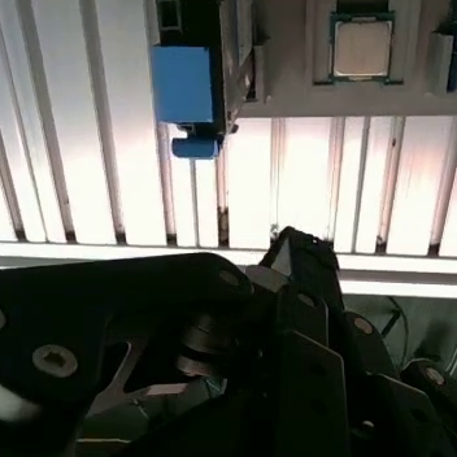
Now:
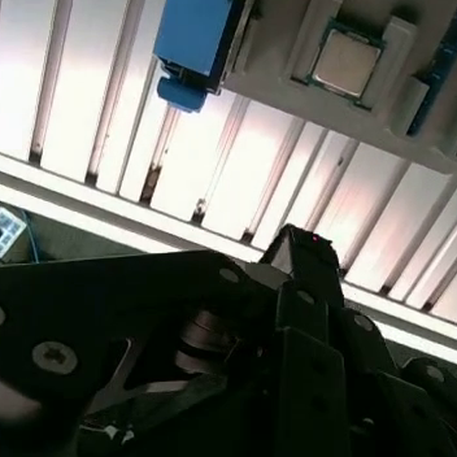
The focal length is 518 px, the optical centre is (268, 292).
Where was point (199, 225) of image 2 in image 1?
hidden
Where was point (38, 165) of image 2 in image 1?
[125, 243]
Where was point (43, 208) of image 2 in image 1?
hidden
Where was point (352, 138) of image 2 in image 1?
[394, 116]
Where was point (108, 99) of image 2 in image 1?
[163, 167]
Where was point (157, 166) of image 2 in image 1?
[224, 209]
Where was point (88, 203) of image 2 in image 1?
hidden
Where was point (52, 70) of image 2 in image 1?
[110, 156]
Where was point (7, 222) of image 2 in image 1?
hidden
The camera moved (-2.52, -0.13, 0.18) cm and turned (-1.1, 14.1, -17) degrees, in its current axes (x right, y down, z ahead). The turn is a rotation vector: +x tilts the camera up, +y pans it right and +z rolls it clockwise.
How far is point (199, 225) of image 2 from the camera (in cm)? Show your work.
Match in image 1: hidden, so can't triangulate
Depth ≈ 38.9 cm
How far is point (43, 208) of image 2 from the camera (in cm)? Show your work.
Match in image 1: hidden, so can't triangulate
Depth ≈ 37.7 cm
